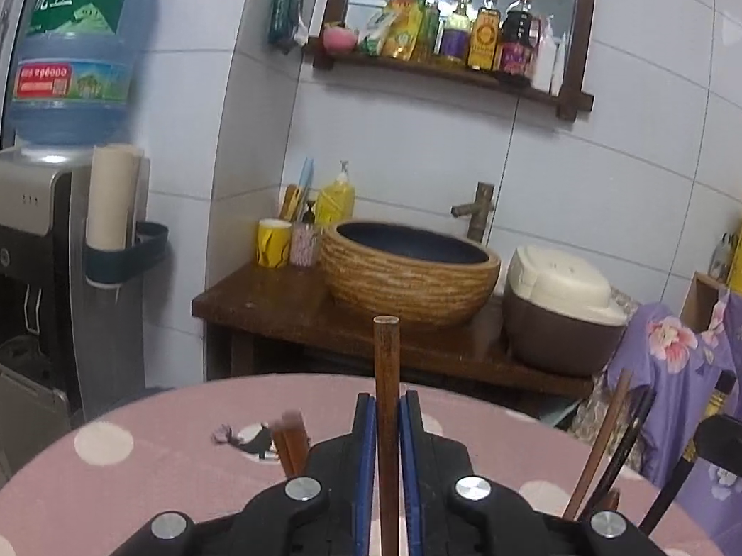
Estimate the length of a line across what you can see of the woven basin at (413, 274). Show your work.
Actual size: about 34.9 cm
Edges: (320, 254), (492, 292)
Apparent size = sqrt((492 - 320)^2 + (292 - 254)^2) = 176 px
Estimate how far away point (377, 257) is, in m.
0.765
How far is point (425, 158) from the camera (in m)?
1.113
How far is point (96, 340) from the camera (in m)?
0.712
